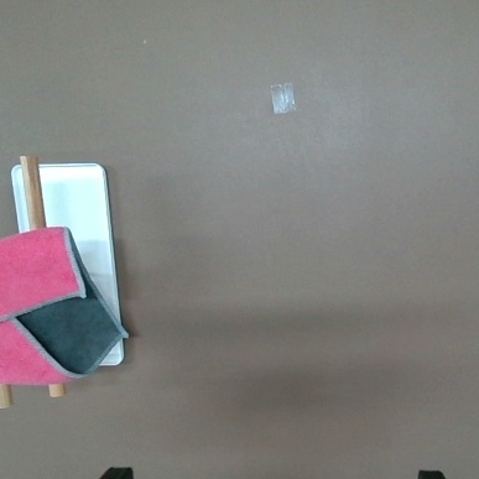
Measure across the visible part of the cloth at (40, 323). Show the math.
Actual span ≈ 14.8 cm
Opposite edges: (5, 238), (65, 382)
Apparent span = sqrt((65 - 5)^2 + (382 - 238)^2) = 156 px
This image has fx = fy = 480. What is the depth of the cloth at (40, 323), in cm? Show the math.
Distance from the camera = focal length * actual span / apparent span = 480 * 14.8 / 156 = 45.5 cm
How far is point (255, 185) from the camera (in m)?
0.55
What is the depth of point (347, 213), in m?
0.55
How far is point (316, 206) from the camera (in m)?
0.55
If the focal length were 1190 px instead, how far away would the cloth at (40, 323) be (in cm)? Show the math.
Distance from the camera = focal length * actual span / apparent span = 1190 * 14.8 / 156 = 112.9 cm
